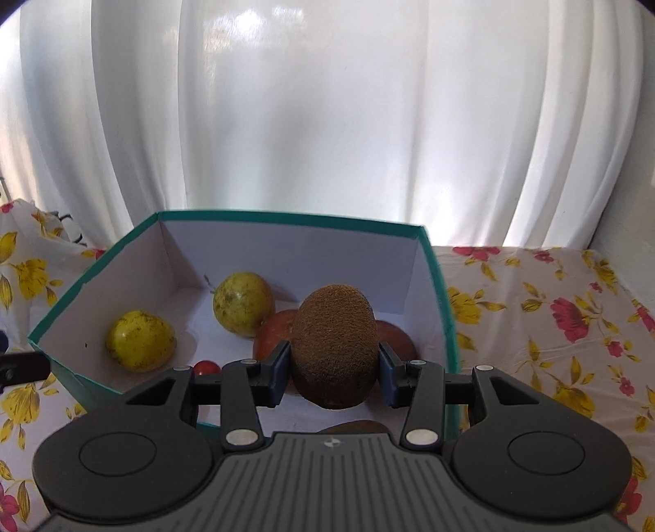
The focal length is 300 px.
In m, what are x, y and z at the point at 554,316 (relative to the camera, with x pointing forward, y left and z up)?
(0.325, -0.295, -0.055)

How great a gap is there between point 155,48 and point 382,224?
0.36 metres

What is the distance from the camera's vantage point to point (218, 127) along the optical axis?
0.33 meters

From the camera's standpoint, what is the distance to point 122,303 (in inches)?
10.08

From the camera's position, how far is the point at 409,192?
1.350 feet

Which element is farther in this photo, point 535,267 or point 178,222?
point 535,267

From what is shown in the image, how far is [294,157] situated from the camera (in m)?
0.37

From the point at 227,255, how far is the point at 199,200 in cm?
13.0

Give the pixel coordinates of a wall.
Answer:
[639, 205]

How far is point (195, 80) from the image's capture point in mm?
282

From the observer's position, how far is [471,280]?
0.39m

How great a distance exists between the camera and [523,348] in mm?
285

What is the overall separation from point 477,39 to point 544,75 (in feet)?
0.36

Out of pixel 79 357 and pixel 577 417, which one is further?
pixel 79 357

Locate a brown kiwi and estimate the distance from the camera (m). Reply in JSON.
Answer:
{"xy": [334, 346], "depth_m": 0.113}

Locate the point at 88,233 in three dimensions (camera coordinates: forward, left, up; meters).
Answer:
(0.416, 0.439, 0.075)

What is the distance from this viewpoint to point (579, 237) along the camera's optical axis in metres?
0.45

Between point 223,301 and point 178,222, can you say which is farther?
point 178,222

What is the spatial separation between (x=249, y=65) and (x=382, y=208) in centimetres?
26.7
